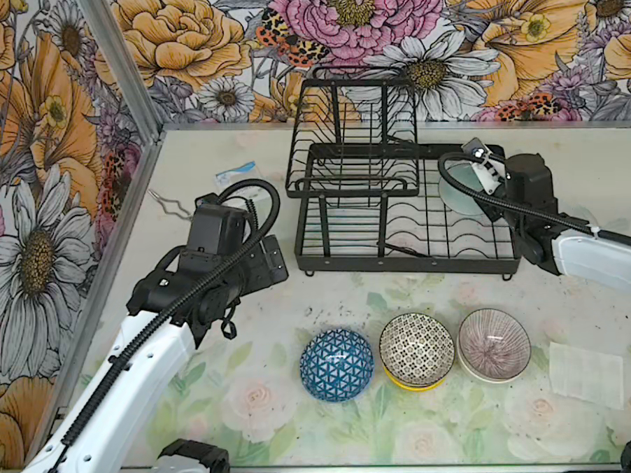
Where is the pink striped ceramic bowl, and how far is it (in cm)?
(494, 346), 87.2 cm
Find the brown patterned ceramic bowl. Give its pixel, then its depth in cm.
(416, 349), 86.8 cm
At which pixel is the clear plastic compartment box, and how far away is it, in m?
(583, 374), 0.872 m
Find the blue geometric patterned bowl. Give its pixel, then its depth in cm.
(333, 371), 86.8 cm
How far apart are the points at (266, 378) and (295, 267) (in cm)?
19.3
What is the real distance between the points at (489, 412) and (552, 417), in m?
0.10
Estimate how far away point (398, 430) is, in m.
0.82
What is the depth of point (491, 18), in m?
1.07
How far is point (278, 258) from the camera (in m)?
0.75
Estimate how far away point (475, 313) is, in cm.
86.1
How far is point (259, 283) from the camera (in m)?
0.73
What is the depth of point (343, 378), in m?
0.86
